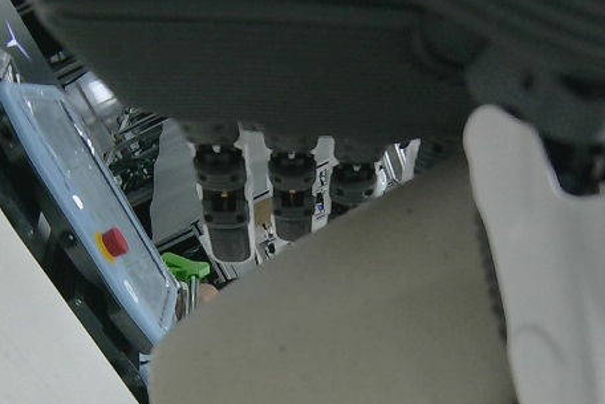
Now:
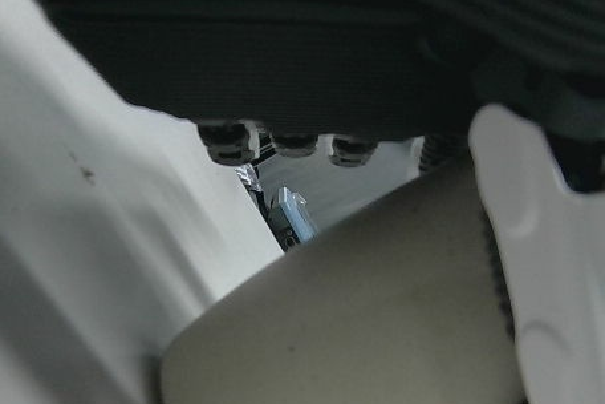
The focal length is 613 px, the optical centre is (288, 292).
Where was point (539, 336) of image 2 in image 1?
moved
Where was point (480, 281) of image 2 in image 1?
moved
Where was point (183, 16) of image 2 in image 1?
on the gripper
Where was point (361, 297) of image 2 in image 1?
moved
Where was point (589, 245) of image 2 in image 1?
moved
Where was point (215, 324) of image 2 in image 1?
moved
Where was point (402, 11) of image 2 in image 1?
on the gripper
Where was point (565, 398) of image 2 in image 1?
moved
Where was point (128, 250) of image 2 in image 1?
out of view
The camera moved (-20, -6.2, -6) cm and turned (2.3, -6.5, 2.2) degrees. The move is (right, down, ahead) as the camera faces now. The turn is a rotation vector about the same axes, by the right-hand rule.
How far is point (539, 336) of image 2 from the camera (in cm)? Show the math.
Match in image 1: it moved, so can't triangulate
Depth by eye ≈ 8.3 cm
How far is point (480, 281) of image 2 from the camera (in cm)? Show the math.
Match in image 1: it moved, so can't triangulate
Depth by eye ≈ 10.4 cm
